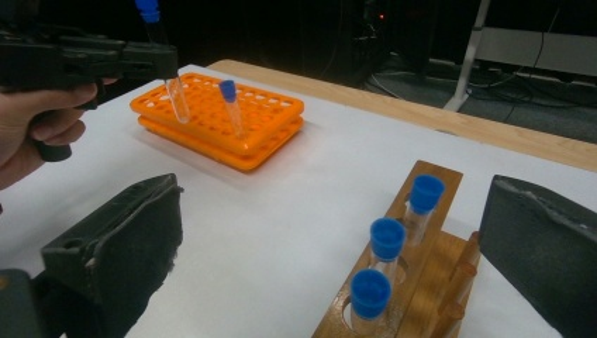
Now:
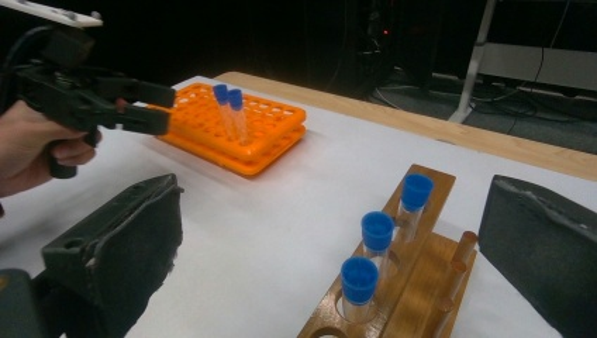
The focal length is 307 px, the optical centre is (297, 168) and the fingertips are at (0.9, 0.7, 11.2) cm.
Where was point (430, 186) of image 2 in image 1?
[440, 188]
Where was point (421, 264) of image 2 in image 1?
[428, 265]
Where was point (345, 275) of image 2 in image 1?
[355, 289]
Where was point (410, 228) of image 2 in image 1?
[418, 230]
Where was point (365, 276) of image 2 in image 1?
[376, 291]
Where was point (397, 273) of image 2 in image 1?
[406, 279]
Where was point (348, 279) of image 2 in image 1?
[358, 294]
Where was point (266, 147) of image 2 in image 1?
[264, 140]
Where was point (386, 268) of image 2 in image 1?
[395, 274]
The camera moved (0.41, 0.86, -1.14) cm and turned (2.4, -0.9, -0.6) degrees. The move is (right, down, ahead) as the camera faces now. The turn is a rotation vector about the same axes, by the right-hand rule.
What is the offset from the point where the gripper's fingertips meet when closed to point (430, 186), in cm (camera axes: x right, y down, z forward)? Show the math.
Match in image 1: (440, 188)
Lens distortion: small
Corrected for the turn = (440, 188) rotated by (-2.4, 0.9, 0.6) degrees = (446, 203)
Shift in y = 203 - 186 = 17 px
Pixels from centre = 203 - 168 = 35 px
Depth = (focal length * move down - pixels from centre * move ahead) / shift = (307 * 0.86 - 35 * (-1.14)) / 17 = (264.02 - (-39.9)) / 17 = 303.92 / 17 = 17.9 cm
Right of the camera = (x - centre x) * depth / focal length = (430 - 297) * 17.9 / 307 = 7.8 cm
Down from the camera = (y - centre y) * depth / focal length = (186 - 168) * 17.9 / 307 = 1.0 cm
Offset = (right, down, depth) - fingertips = (7.8, 1.0, 17.9) - (0.9, 0.7, 11.2) = (6.9, 0.3, 6.7) cm
Between the fingers? no
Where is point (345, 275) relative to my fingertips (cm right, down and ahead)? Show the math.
Match in image 1: (355, 289)
Lens distortion: small
Corrected for the turn = (355, 289) rotated by (-2.4, 0.9, 0.6) degrees = (360, 305)
Shift in y = 305 - 275 = 30 px
Pixels from centre = 305 - 168 = 137 px
Depth = (focal length * move down - pixels from centre * move ahead) / shift = (307 * 0.86 - 137 * (-1.14)) / 30 = (264.02 - (-156.18)) / 30 = 420.2 / 30 = 14.0 cm
Right of the camera = (x - centre x) * depth / focal length = (345 - 297) * 14.0 / 307 = 2.2 cm
Down from the camera = (y - centre y) * depth / focal length = (275 - 168) * 14.0 / 307 = 4.9 cm
Offset = (right, down, depth) - fingertips = (2.2, 4.9, 14.0) - (0.9, 0.7, 11.2) = (1.3, 4.2, 2.8) cm
Between the fingers? no
